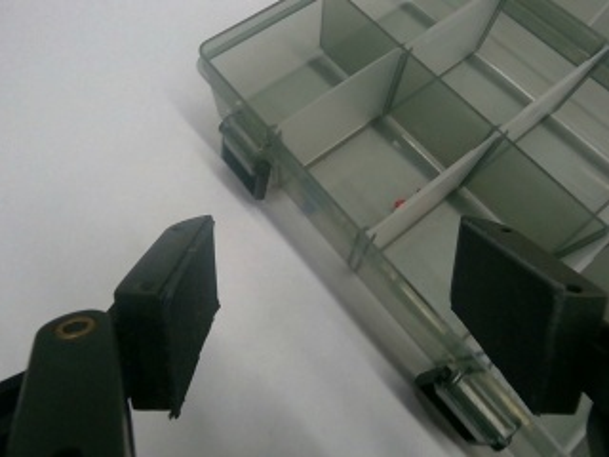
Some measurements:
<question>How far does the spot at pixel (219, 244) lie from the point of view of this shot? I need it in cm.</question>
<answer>Estimated at 17 centimetres.</answer>
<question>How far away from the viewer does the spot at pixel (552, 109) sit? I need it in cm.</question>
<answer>Somewhere near 19 centimetres.</answer>
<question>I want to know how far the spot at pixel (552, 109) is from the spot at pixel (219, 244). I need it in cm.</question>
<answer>I get 16 centimetres.</answer>
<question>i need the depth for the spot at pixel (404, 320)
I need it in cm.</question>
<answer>That's 14 centimetres.</answer>
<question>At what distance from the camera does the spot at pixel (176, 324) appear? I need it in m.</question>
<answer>Roughly 0.07 metres.</answer>
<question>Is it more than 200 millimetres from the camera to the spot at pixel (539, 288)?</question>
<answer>no</answer>
